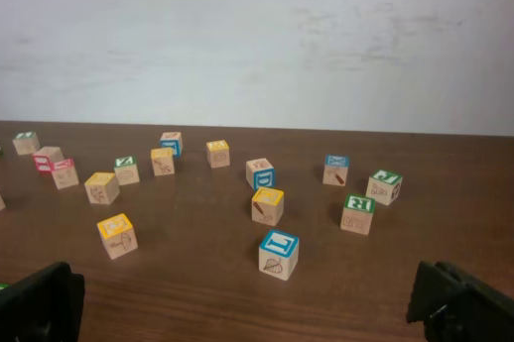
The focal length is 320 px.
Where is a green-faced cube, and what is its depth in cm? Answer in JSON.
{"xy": [385, 180], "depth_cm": 41.1}
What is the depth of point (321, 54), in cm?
56.0
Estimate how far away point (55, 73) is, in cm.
66.3
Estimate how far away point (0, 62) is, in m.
0.67
